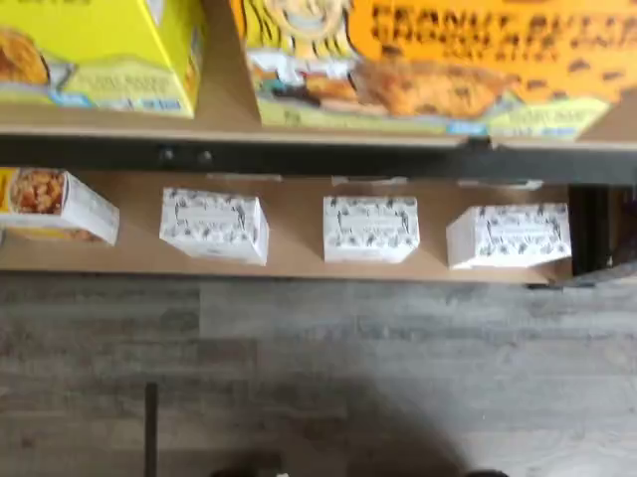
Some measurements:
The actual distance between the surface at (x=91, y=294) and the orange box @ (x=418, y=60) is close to ninety centimetres.
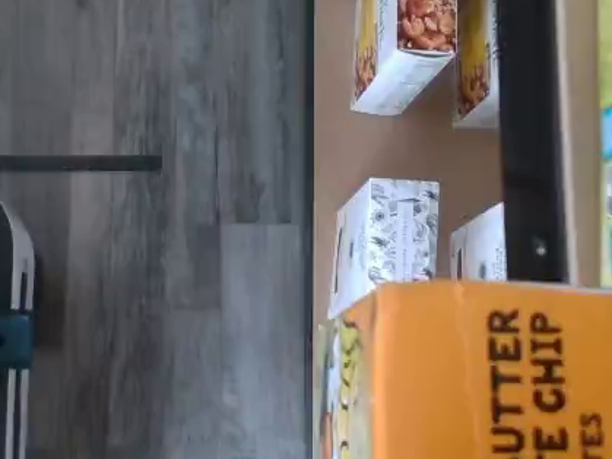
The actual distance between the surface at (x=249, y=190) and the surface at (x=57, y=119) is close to twenty-four centimetres.
